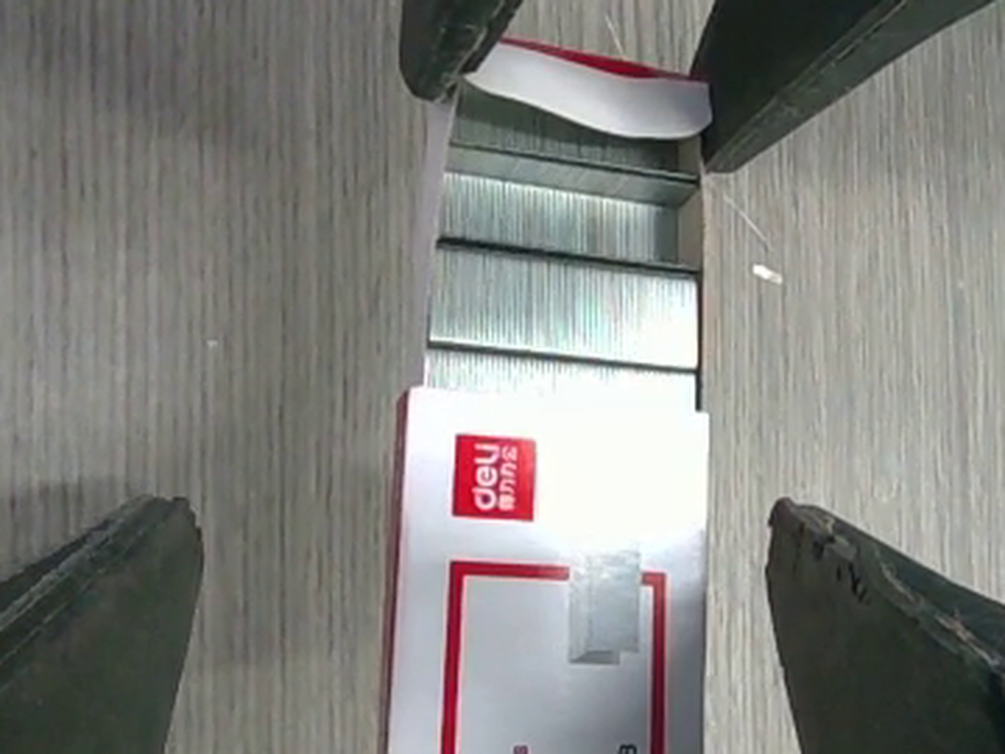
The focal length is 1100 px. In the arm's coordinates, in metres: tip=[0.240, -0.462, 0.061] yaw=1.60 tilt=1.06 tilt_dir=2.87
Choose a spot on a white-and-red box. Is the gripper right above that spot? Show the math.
White-and-red box: at (545, 610)
Going straight down, the gripper lands at: (477, 525)
Gap right in the picture ≈ -0.003 m
Gap up in the picture ≈ -0.010 m
Picture right, in the arm's axes = (cos(yaw), sin(yaw)) = (cos(1.60), sin(1.60)) = (-0.029, 1.000)
Picture up, in the arm's axes = (-sin(yaw), cos(yaw)) = (-1.000, -0.029)
Move = gap right × picture right + gap up × picture up = -0.003 × (-0.029, 1.000) + (-0.010) × (-1.000, -0.029) = (0.010, -0.003) m
New position = tip + move = (0.240, -0.462) + (0.010, -0.003) = (0.250, -0.465) m
Distance to move = √(0.010² + (-0.003)²) = 0.010 m
Lined up (within 0.02 m)? 0.010 < 0.02, so yes
